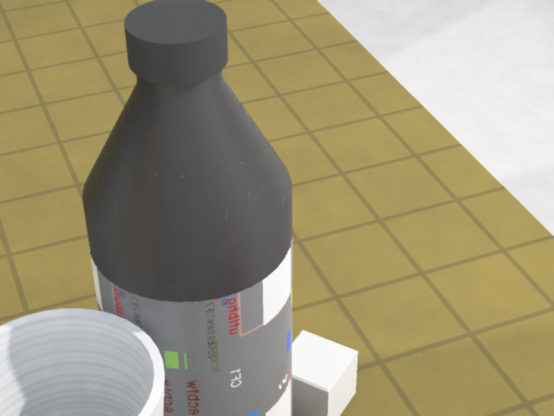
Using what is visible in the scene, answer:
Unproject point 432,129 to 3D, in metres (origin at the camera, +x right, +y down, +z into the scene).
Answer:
(0.093, -0.047, 0.620)

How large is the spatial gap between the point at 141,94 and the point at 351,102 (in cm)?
34.9

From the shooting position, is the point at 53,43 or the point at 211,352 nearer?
the point at 211,352

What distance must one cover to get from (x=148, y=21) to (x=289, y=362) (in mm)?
139

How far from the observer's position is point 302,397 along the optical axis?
1.399 feet

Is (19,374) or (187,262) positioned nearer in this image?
(187,262)

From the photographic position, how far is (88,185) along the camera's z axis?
1.085 feet

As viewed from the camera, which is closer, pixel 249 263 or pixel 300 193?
pixel 249 263

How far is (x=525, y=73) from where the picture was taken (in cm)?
204.8

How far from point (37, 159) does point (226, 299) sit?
305 millimetres

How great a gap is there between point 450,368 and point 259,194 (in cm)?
18.2

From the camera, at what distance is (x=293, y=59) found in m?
0.69

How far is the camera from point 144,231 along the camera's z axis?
311 millimetres

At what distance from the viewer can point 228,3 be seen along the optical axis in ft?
2.49

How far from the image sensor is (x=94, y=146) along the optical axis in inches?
23.93

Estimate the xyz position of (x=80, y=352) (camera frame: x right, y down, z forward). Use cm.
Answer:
(-6.5, 4.8, 34.4)

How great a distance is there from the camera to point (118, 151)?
12.43 inches
